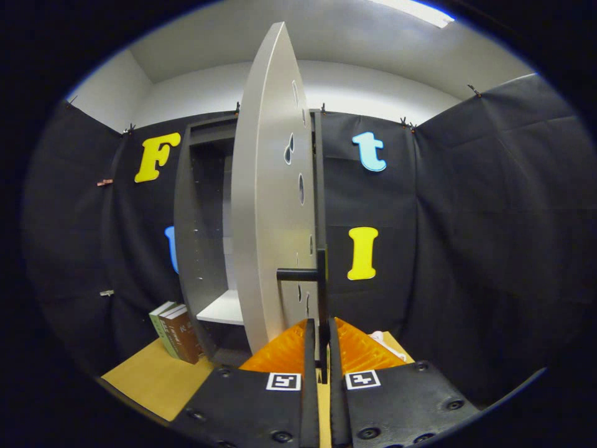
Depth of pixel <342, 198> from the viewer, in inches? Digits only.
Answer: 22.7
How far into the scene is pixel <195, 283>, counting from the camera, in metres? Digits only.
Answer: 0.309
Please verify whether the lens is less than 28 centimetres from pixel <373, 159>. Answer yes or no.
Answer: No.
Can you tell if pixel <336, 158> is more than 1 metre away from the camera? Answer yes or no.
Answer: No.
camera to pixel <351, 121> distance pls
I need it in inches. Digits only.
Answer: 21.9
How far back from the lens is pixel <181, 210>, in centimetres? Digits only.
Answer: 28.9
